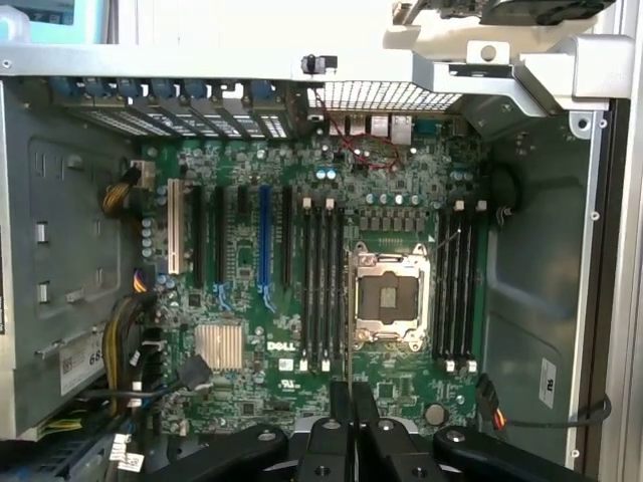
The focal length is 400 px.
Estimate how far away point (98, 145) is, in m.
0.309
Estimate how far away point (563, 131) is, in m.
0.240
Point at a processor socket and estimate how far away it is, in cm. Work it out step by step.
Location: (392, 288)
Edge pixels: (389, 341), (392, 254)
Span in pixels = √((392 − 389)² + (341 − 254)²) = 87 px
True span ≈ 8.2 cm
Depth = focal length × true span / span in pixels = 400 × 8.2 / 87 = 37.7 cm
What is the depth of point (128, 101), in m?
0.255
